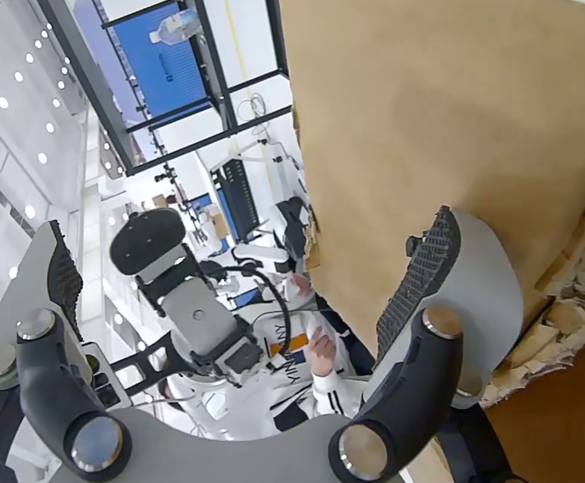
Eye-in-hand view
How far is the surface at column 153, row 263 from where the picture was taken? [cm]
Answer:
The camera is 25.9 cm from the surface at column 153, row 263.
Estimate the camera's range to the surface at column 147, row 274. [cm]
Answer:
About 26.0 cm from the camera.
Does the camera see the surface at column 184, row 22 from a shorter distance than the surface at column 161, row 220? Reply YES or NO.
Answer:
NO
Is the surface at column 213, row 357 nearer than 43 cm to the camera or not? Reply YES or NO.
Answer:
YES
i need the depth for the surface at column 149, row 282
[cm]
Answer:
Approximately 26.5 cm.
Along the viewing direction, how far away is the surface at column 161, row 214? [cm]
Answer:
Somewhere near 25.0 cm.
